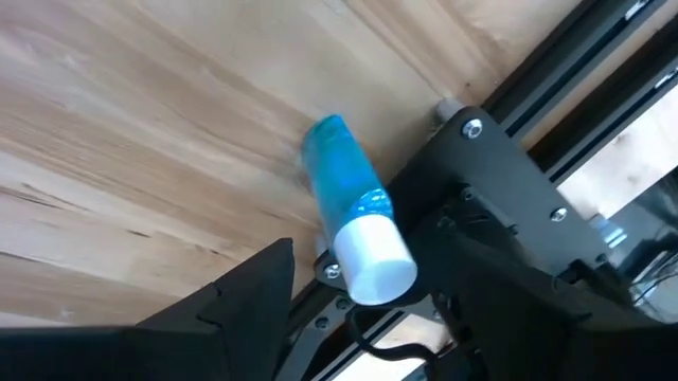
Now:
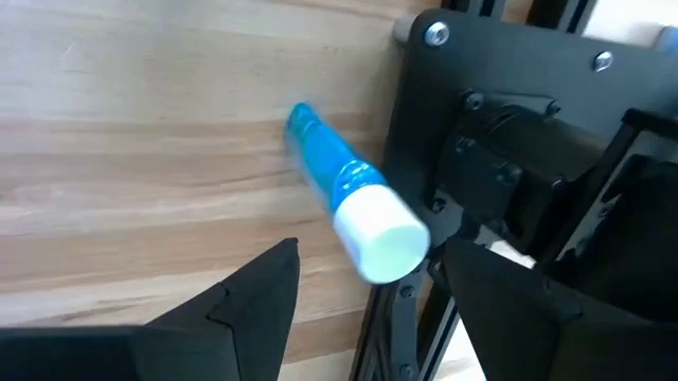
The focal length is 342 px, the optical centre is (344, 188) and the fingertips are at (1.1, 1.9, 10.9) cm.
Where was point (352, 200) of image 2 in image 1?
[363, 222]
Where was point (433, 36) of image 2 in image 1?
[470, 128]
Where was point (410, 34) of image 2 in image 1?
[453, 117]
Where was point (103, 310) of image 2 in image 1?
[22, 196]
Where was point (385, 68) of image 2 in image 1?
[414, 128]
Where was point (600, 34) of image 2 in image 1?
[566, 194]
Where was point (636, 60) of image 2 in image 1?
[576, 225]
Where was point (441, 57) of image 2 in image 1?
[465, 147]
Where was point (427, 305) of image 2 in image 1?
[323, 344]
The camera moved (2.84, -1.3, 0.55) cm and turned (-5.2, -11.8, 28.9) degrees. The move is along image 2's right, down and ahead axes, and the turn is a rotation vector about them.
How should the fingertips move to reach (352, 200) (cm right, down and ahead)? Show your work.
Same point in image 1: (363, 222)
Lens distortion: small
With the camera's turn undone = (363, 222) rotated by (5.2, 11.8, -28.9) degrees = (439, 161)
Disparity in x = 439 - 352 = 87 px
Pixels from centre = 439 - 344 = 95 px
Depth = (focal length * move right - pixels from centre * move ahead) / disparity = (342 * 2.84 - 95 * 0.55) / 87 = (971.28 - 52.25) / 87 = 919.03 / 87 = 10.6 cm
Right of the camera = (x - centre x) * depth / focal length = (352 - 344) * 10.6 / 342 = 0.2 cm
Down from the camera = (y - centre y) * depth / focal length = (200 - 188) * 10.6 / 342 = 0.4 cm
Offset = (right, down, depth) - fingertips = (0.2, 0.4, 10.6) - (1.1, 1.9, 10.9) = (-0.9, -1.5, -0.3) cm
Between the fingers? maybe
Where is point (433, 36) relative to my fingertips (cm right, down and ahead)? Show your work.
Same point in image 1: (470, 128)
Lens distortion: small
With the camera's turn undone = (470, 128) rotated by (5.2, 11.8, -28.9) degrees = (499, 10)
Disparity in x = 499 - 433 = 66 px
Pixels from centre = 499 - 344 = 155 px
Depth = (focal length * move right - pixels from centre * move ahead) / disparity = (342 * 2.84 - 155 * 0.55) / 66 = (971.28 - 85.25) / 66 = 886.03 / 66 = 13.4 cm
Right of the camera = (x - centre x) * depth / focal length = (433 - 344) * 13.4 / 342 = 3.5 cm
Down from the camera = (y - centre y) * depth / focal length = (36 - 188) * 13.4 / 342 = -6.0 cm
Offset = (right, down, depth) - fingertips = (3.5, -6.0, 13.4) - (1.1, 1.9, 10.9) = (2.4, -7.9, 2.5) cm
Between the fingers? no
